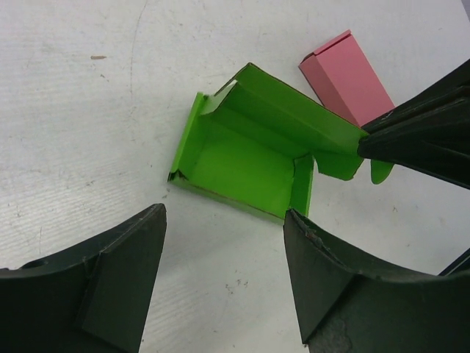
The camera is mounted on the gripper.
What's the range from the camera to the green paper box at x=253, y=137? 0.282 metres
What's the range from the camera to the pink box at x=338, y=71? 0.334 metres
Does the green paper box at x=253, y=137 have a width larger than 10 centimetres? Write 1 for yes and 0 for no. 1
